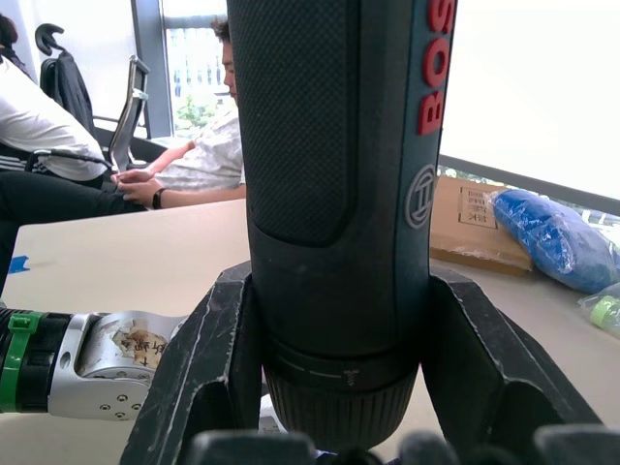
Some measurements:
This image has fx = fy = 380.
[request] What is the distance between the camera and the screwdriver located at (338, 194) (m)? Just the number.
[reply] 0.060
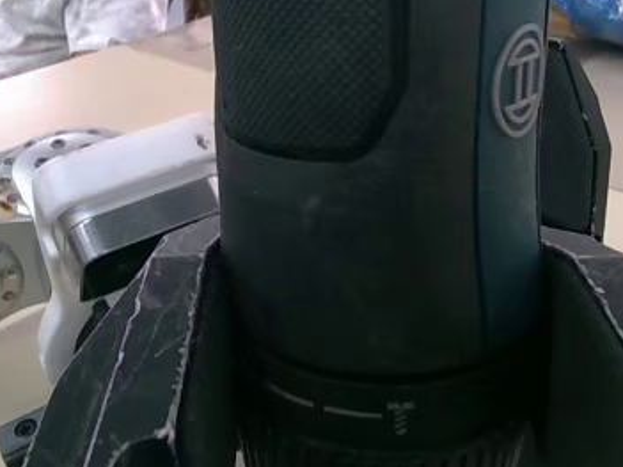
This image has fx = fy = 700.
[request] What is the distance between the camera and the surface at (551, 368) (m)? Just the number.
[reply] 0.080
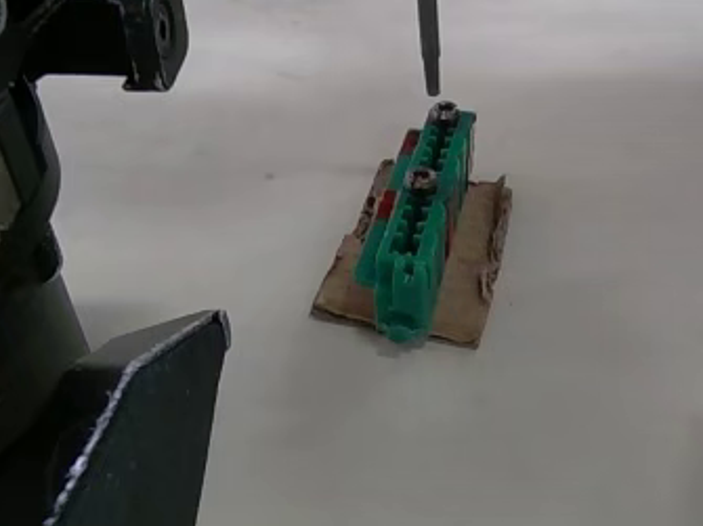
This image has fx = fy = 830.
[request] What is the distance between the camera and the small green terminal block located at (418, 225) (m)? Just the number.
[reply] 0.132
